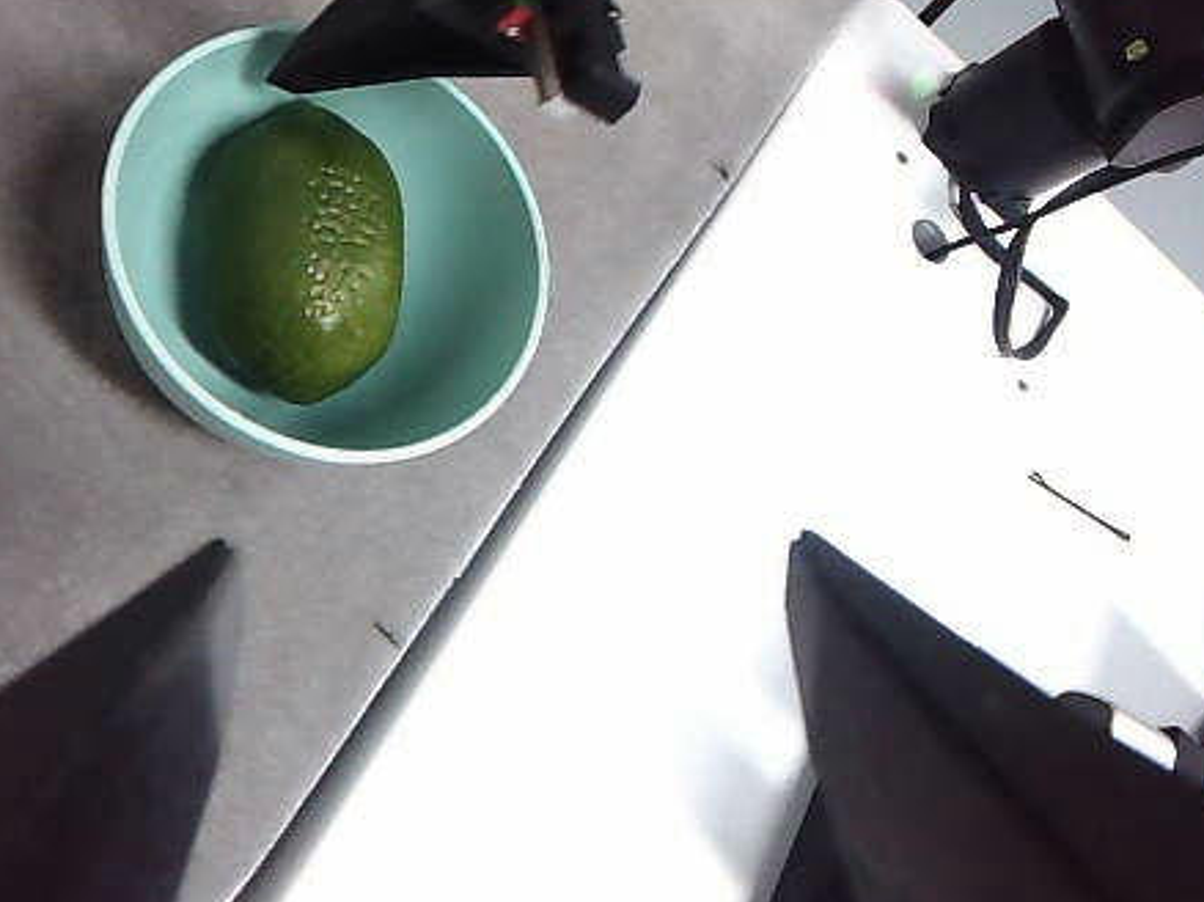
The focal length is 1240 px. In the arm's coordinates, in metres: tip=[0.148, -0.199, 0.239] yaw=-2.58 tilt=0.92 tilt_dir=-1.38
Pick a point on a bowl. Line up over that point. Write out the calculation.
Bowl: pixel (457, 353)
Spot straight below the gripper: (127, 781)
Offset right in the picture ≈ 0.067 m
Offset up in the picture ≈ 0.109 m
Picture right, in the arm's axes = (cos(yaw), sin(yaw)) = (cos(-2.58), sin(-2.58)) = (-0.846, -0.533)
Picture up, in the arm's axes = (-sin(yaw), cos(yaw)) = (0.533, -0.846)
Move = offset right × picture right + offset up × picture up = 0.067 × (-0.846, -0.533) + 0.109 × (0.533, -0.846) = (0.001, -0.128) m
Goal = tip + move = (0.148, -0.199) + (0.001, -0.128) = (0.149, -0.327) m
Length of the move = √(0.001² + (-0.128)²) = 0.128 m
Already lined up (within 0.02 m)? 0.128 ≥ 0.02, so no
